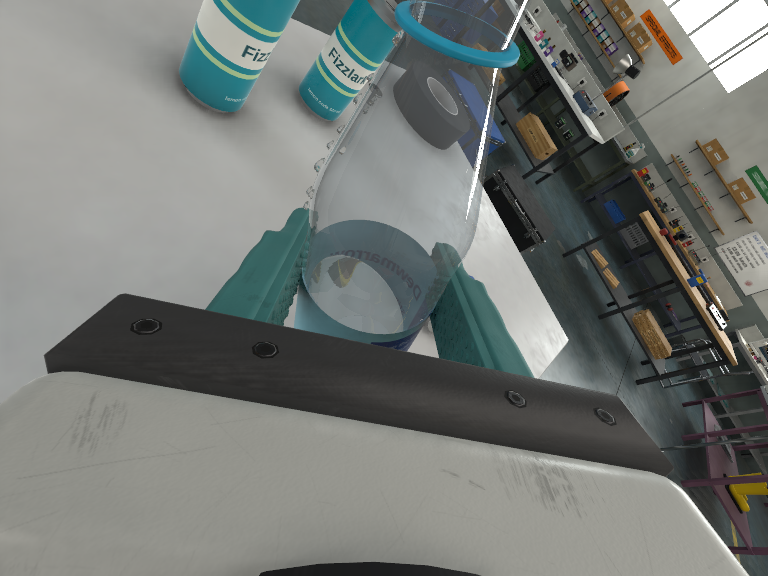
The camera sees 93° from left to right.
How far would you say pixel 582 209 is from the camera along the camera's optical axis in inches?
245.68

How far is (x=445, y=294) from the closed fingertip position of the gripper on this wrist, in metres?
0.052

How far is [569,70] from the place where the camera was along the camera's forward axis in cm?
411.8

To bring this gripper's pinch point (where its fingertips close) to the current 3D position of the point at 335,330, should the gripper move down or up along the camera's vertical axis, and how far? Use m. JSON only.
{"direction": "down", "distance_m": 0.036}

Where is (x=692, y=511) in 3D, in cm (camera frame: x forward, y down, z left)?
(6.0, 3.7, -5.1)

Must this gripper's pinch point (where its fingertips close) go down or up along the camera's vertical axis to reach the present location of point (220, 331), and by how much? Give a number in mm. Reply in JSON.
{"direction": "down", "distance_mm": 28}

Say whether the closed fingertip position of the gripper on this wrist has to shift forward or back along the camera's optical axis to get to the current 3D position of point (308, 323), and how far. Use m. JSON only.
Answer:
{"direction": "back", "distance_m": 0.032}

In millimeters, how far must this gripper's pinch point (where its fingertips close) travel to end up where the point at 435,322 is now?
54

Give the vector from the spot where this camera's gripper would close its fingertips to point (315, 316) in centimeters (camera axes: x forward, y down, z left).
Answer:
(-4.0, 3.1, 2.1)

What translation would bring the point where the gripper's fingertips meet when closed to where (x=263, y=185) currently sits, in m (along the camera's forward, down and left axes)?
(0.162, -0.077, 0.108)

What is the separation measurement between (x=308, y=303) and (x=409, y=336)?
0.141 ft

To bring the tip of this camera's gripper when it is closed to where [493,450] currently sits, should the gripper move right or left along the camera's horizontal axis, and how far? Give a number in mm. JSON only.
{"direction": "right", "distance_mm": 24}

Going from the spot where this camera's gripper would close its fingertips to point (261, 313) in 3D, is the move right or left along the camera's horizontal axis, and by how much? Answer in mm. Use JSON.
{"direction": "left", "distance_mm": 26}

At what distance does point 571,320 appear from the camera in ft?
11.723

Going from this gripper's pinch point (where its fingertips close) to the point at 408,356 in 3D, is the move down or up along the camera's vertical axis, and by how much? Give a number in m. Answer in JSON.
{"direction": "down", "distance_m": 0.034}

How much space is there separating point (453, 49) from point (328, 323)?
0.097 m

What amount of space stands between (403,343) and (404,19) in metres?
0.110

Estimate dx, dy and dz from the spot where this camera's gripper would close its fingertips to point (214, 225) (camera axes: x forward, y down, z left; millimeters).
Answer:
(109, -30, 130)

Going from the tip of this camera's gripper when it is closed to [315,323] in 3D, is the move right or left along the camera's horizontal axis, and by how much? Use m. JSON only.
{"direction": "left", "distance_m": 0.022}

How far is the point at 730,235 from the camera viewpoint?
19.124 feet
